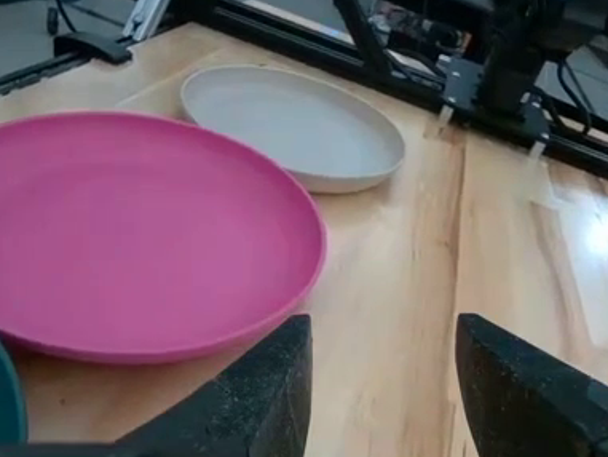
Input: What's the range from the camera to the spot at (292,350), in centimetres?
Output: Maybe 8.7 centimeters.
Input: For the spot at (174,242) and the spot at (500,424), whose distance to the camera is larger?
Output: The spot at (174,242) is deeper.
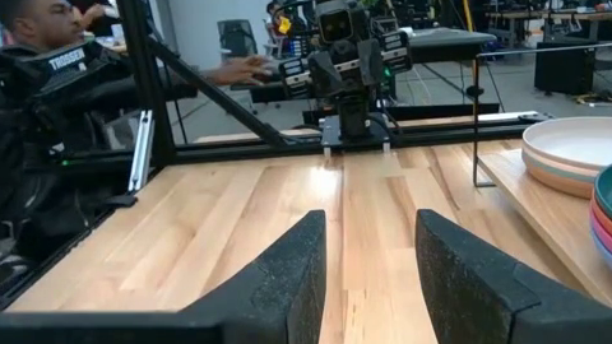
Input: What's the range from the camera to the spot at (353,243), in centimetres?
Output: Maybe 46.1 centimeters.
Input: For the spot at (109,86) and the spot at (364,284), whose distance to the camera is larger?
Output: The spot at (109,86) is deeper.
